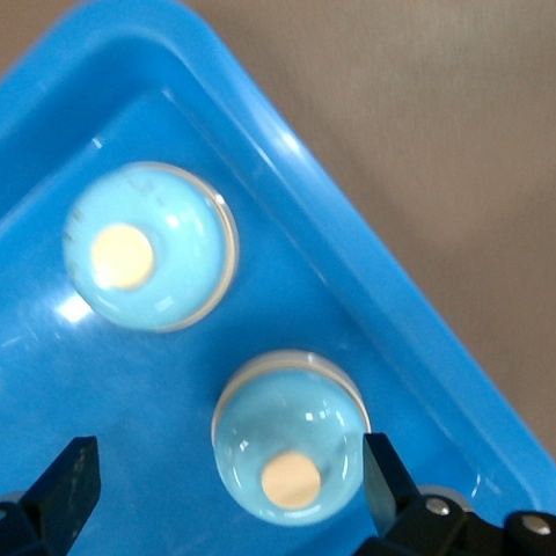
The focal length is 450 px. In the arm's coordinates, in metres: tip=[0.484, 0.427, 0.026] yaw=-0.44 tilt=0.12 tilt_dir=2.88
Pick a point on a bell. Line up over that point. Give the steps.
Bell: at (290, 453)
Spot straight below the gripper: (231, 443)
Error right in the picture ≈ 0.022 m
Error up in the picture ≈ 0.003 m
Picture right, in the arm's axes = (cos(yaw), sin(yaw)) = (cos(-0.44), sin(-0.44)) = (0.905, -0.426)
Picture up, in the arm's axes = (-sin(yaw), cos(yaw)) = (0.426, 0.905)
Move = error right × picture right + error up × picture up = 0.022 × (0.905, -0.426) + 0.003 × (0.426, 0.905) = (0.021, -0.007) m
Target = tip + move = (0.484, 0.427) + (0.021, -0.007) = (0.505, 0.420) m
Distance to move = √(0.021² + (-0.007)²) = 0.022 m
Lined up to begin with (within 0.02 m)? 0.022 ≥ 0.02, so no
